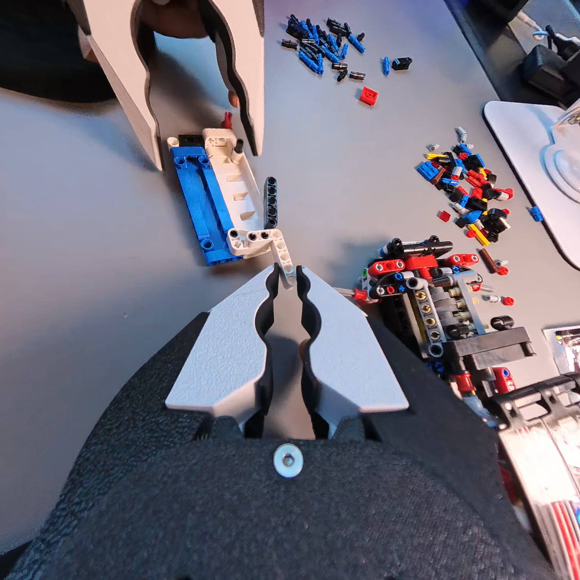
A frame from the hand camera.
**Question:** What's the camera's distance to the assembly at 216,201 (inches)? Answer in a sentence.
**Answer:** The depth of the assembly at 216,201 is 6.4 inches.

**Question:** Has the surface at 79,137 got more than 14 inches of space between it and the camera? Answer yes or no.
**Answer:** no

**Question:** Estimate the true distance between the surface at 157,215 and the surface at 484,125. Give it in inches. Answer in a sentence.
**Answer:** The segment joining the surface at 157,215 and the surface at 484,125 has a length of 14.4 inches.

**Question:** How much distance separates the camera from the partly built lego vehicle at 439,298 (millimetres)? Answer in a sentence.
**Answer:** The estimated depth of the partly built lego vehicle at 439,298 from the camera is 152 millimetres.

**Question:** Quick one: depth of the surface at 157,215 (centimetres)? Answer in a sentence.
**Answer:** Measured from the camera, the surface at 157,215 is 16.3 centimetres away.

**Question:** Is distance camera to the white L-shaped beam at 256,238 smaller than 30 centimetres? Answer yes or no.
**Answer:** yes

